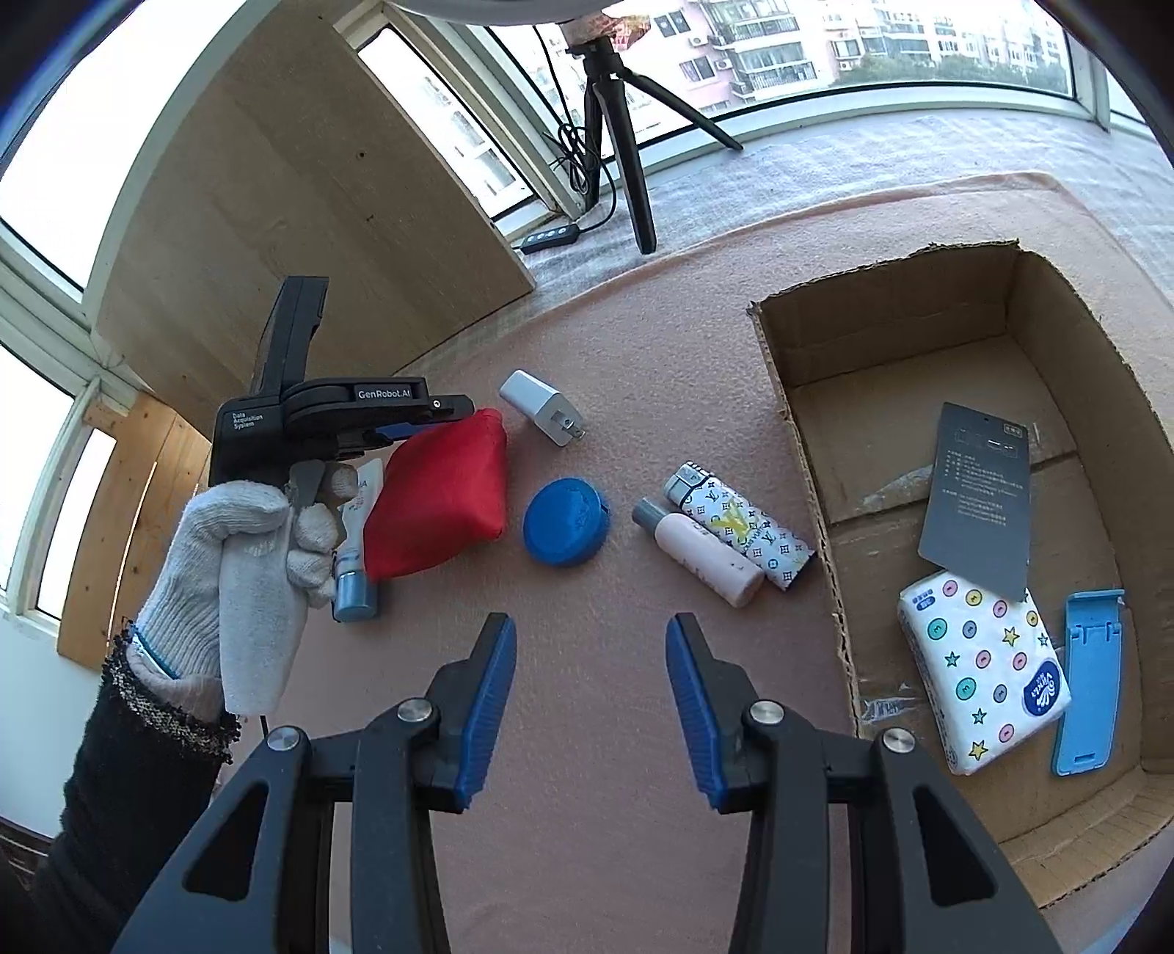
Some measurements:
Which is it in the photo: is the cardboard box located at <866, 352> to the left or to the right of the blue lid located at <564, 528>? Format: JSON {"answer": "right"}
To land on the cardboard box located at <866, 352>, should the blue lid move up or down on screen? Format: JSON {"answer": "up"}
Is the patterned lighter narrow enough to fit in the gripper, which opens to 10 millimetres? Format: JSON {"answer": false}
